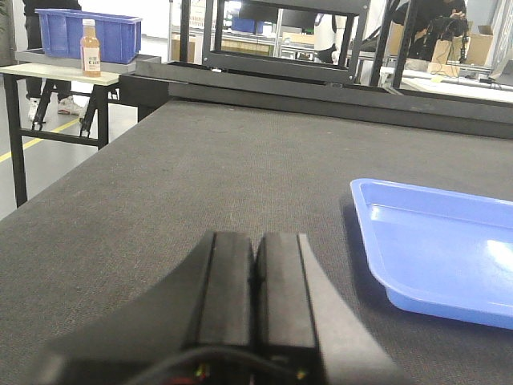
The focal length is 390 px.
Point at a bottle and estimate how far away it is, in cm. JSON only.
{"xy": [91, 52], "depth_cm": 131.9}
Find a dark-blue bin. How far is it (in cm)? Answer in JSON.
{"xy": [120, 37], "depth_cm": 145.3}
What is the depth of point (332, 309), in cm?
8.4
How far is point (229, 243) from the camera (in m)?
0.105
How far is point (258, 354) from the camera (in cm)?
7.3
